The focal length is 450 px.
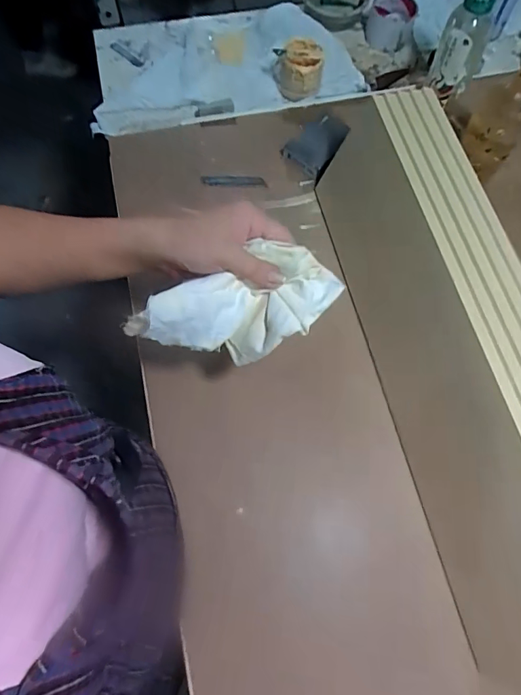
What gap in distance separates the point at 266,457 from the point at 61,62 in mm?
2470

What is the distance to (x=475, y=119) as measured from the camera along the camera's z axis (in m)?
0.608

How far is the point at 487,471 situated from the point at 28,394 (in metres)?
0.430

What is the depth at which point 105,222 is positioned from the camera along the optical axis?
405 mm

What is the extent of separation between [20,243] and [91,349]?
0.253 m

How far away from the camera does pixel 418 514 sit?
0.495 meters

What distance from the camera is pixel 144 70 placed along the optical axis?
0.821m

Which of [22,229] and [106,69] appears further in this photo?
[106,69]

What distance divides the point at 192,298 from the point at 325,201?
1.099 feet

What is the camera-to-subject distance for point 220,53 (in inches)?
34.53

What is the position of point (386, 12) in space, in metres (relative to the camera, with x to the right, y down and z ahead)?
(0.226, -0.600, 0.815)

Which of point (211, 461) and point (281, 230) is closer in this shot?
point (281, 230)

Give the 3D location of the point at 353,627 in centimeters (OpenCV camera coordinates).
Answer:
(10.1, 30.4, 49.4)

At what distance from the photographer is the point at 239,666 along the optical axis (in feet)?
1.617

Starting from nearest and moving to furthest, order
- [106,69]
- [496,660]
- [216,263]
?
1. [216,263]
2. [496,660]
3. [106,69]

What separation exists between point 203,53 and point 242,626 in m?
0.903

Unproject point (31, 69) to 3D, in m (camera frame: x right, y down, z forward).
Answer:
(-1.091, -1.324, 2.167)

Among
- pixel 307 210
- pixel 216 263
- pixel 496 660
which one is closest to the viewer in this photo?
pixel 216 263

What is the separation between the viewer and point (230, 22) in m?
0.875

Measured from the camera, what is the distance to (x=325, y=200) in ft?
2.149

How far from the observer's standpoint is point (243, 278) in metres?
0.420

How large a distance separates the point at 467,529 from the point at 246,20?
3.124 ft

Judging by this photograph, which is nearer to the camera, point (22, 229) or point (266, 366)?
point (22, 229)
